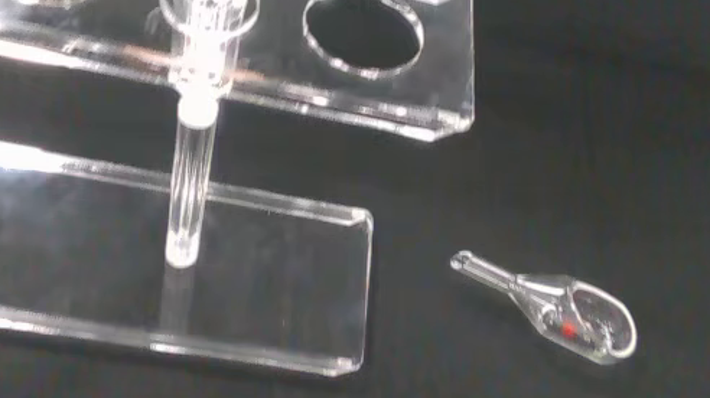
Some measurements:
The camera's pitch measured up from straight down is 37 deg.
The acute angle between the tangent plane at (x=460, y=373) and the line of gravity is 90 deg.
